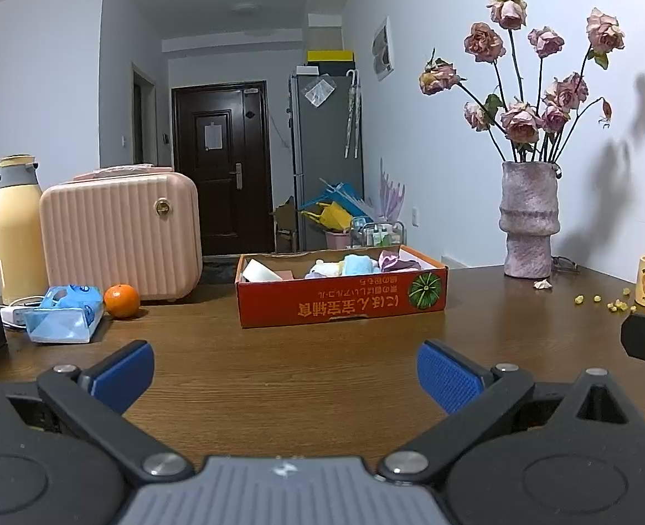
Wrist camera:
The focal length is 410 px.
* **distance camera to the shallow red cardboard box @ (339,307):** 0.62 m.
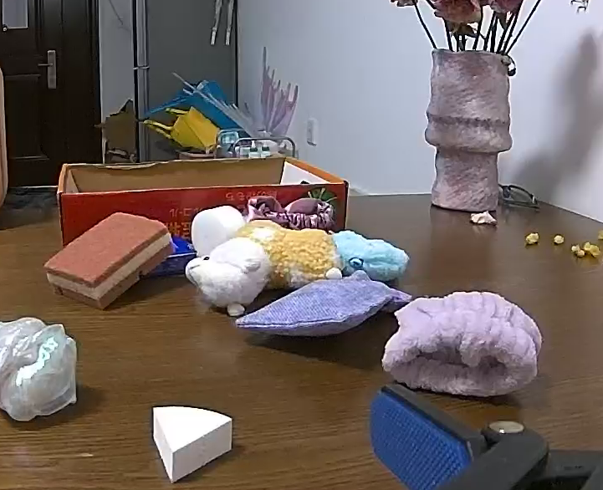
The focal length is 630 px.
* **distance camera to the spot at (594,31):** 0.90 m.
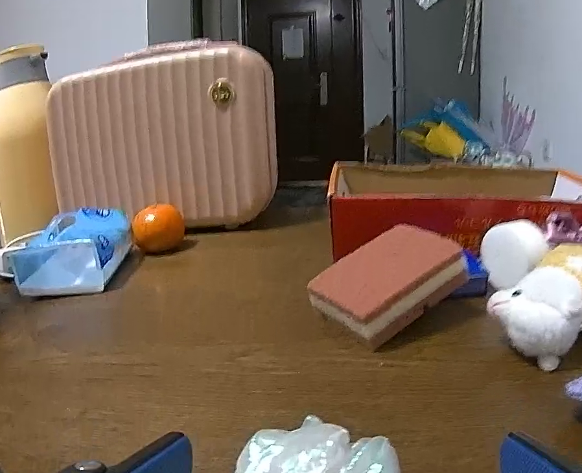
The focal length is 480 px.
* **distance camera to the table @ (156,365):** 0.32 m.
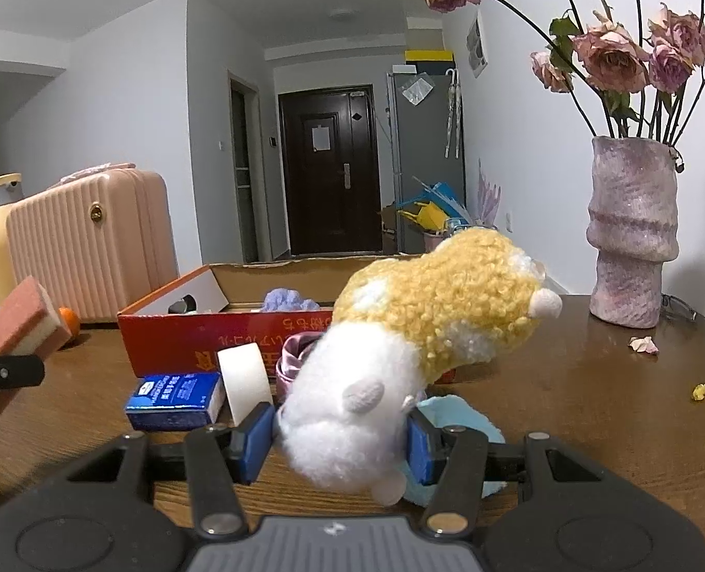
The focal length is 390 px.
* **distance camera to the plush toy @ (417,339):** 0.14 m.
